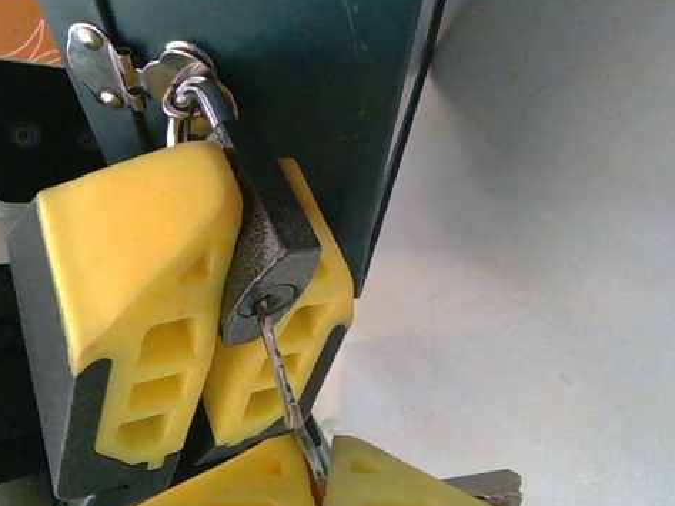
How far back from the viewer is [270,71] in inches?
3.98

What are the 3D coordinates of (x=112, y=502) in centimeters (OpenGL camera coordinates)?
(-4.7, -5.2, -11.2)

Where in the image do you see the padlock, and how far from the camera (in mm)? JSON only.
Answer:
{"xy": [266, 265], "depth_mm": 87}

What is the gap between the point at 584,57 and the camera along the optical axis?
0.517 ft

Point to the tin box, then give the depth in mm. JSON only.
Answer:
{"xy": [284, 40], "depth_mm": 96}

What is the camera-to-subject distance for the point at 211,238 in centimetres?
8.6

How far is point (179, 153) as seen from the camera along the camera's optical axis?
9.0 centimetres

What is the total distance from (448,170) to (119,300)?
0.566 ft

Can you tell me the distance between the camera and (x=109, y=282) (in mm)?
84

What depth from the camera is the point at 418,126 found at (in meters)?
0.26

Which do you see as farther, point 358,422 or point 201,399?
point 358,422

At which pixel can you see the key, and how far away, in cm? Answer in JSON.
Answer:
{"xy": [278, 371], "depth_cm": 9.4}

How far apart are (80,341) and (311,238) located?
0.04m

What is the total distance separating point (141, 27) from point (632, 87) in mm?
116

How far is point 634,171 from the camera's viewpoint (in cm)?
14.3

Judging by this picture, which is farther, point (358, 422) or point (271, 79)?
point (358, 422)

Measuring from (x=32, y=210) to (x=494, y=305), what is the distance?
0.16 m

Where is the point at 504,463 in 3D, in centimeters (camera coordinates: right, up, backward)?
(6.0, -7.6, -20.2)

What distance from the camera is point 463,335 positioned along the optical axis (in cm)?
22.7

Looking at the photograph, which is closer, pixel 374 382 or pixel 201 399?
pixel 201 399
